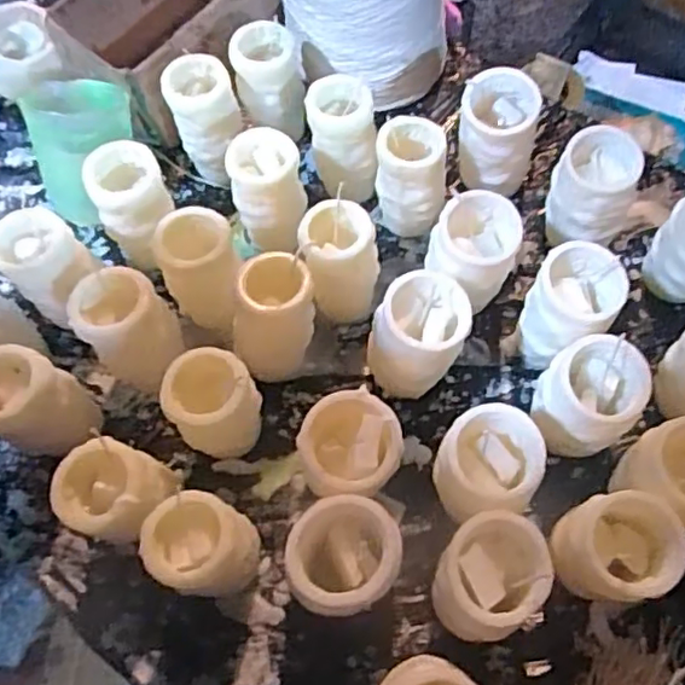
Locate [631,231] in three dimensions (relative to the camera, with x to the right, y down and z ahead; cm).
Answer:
(25.5, -9.8, 58.3)

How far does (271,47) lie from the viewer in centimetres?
56.4

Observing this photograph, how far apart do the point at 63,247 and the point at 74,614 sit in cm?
24.8

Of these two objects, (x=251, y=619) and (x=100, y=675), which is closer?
(x=251, y=619)

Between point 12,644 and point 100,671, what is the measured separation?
665 mm

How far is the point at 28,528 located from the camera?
0.532 metres

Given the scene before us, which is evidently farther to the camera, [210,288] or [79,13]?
[79,13]

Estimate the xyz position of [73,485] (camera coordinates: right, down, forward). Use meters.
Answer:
(-0.156, 0.082, 0.443)

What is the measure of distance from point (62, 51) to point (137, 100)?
2.73 inches

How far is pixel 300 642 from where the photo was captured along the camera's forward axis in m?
0.499

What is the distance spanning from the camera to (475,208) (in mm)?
489

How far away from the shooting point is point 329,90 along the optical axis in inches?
21.10

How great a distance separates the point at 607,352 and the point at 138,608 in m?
0.358

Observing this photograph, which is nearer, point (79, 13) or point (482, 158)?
point (482, 158)

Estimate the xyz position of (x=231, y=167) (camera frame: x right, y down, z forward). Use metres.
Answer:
(-0.079, -0.128, 0.508)

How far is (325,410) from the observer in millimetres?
432

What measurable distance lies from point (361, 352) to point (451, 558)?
0.205 metres

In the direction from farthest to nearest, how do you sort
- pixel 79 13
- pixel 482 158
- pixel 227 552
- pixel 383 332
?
pixel 79 13 → pixel 482 158 → pixel 383 332 → pixel 227 552

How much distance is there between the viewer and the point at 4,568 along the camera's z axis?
48.49 inches

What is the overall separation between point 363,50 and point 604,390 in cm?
33.3

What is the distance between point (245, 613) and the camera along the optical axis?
1.647 feet

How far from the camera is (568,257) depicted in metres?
0.472

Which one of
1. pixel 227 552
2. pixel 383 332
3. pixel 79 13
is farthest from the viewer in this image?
pixel 79 13
